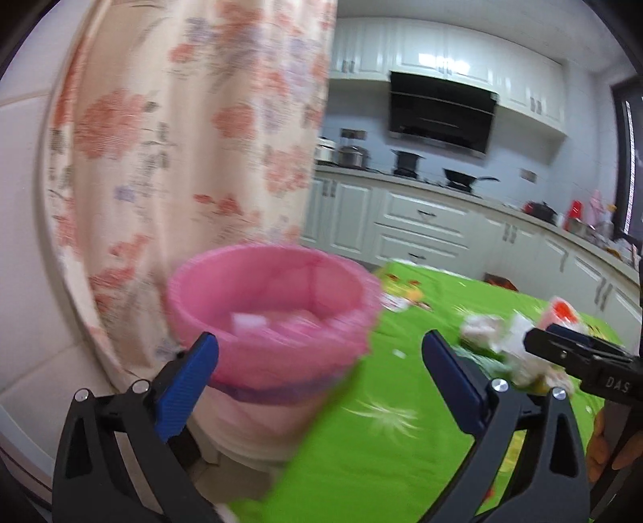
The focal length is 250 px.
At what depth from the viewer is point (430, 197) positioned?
5.204 ft

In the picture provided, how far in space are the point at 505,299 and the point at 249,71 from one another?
715mm

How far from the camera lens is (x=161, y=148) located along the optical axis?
0.925 feet

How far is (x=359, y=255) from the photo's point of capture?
1950mm

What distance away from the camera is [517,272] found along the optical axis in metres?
1.440

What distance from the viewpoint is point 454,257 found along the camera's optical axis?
1.635 metres

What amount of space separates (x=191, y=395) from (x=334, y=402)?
7.09 inches

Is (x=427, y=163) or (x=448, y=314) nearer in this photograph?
(x=448, y=314)

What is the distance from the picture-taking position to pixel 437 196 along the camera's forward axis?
156.4 cm

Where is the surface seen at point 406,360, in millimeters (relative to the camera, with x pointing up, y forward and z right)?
(-119, 282, 108)

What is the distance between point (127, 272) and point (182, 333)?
5.87 inches

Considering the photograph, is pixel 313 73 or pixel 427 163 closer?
pixel 313 73

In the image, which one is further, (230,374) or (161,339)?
(161,339)

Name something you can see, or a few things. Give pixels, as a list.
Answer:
- pink bag (277, 318)

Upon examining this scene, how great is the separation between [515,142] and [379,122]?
4.374ft

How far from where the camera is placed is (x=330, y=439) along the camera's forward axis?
0.598 ft

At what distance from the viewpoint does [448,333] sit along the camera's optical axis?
1.102 ft

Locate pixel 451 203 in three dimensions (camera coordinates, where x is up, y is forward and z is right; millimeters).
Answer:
(435, 1533, 926)
